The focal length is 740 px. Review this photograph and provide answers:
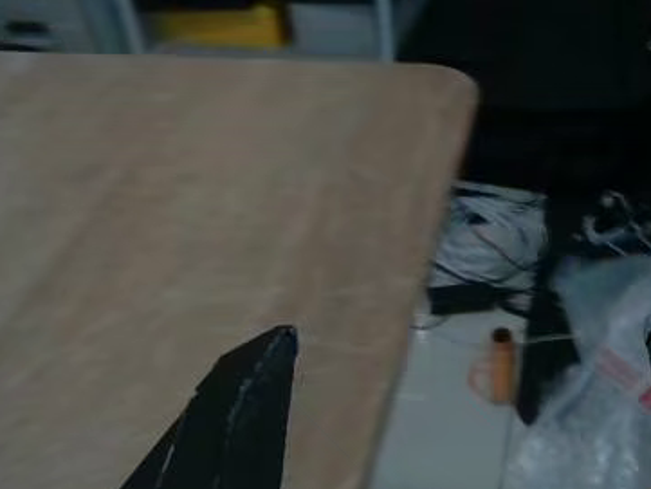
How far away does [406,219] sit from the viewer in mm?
327

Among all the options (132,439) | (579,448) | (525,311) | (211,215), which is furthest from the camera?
(525,311)

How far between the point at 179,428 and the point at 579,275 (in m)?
1.086

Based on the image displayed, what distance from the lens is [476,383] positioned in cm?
108.4

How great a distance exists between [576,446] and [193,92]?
2.268 ft

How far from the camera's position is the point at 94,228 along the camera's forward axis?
1.196ft

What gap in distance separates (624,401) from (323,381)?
70.1 centimetres

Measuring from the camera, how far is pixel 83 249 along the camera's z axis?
1.158 ft

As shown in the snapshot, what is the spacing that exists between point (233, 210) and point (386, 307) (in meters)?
0.101

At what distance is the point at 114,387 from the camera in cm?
29.0

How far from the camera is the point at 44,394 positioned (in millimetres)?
293

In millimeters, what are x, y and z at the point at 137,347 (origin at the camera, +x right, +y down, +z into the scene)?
(-74, 41, 302)

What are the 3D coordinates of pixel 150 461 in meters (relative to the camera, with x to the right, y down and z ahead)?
(-0.018, 0.023, 0.080)

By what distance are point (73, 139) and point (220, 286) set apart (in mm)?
162

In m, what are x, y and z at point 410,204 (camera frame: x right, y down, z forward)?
(0.039, -0.018, 0.334)

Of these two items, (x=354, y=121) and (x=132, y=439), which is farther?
(x=354, y=121)

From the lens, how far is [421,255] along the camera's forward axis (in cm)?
30.9

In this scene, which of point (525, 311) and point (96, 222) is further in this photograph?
point (525, 311)

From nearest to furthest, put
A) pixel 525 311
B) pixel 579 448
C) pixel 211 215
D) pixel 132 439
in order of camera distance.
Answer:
1. pixel 132 439
2. pixel 211 215
3. pixel 579 448
4. pixel 525 311

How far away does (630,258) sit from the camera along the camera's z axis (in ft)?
3.538

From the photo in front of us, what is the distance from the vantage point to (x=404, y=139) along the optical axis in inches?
14.60

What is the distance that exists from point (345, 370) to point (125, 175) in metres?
0.181

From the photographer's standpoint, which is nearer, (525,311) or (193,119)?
(193,119)
